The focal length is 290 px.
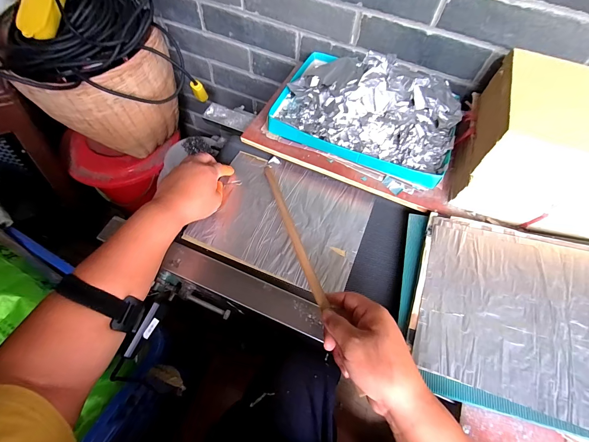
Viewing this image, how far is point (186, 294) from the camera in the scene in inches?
16.53

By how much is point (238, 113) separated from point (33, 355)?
17.61 inches

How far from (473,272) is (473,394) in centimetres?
13.9

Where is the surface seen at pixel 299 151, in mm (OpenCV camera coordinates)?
(9, -115, 484)

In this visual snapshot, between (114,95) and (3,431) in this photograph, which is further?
(114,95)

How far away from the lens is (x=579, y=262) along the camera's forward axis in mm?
359

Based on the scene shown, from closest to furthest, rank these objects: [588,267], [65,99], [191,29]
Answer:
[588,267]
[65,99]
[191,29]

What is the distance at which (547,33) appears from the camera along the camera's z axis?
0.420m

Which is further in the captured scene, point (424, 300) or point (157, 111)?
point (157, 111)

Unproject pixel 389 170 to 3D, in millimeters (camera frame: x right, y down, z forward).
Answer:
(149, -78, 454)

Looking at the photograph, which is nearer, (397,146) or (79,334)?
(79,334)

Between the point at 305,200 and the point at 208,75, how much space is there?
1.650ft

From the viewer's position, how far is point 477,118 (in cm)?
45.9

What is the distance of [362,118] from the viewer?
18.39 inches

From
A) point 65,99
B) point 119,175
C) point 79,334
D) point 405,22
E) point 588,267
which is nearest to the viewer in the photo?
point 79,334

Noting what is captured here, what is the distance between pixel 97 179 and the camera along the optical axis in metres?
0.794

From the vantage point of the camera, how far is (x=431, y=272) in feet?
1.237

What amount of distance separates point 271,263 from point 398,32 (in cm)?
44.8

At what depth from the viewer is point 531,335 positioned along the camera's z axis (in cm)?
32.2

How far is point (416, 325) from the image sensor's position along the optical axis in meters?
0.345

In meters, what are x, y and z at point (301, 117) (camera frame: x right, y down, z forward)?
(0.012, -0.175, 0.490)

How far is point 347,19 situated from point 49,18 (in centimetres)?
55.7

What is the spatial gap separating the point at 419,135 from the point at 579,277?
0.901 ft
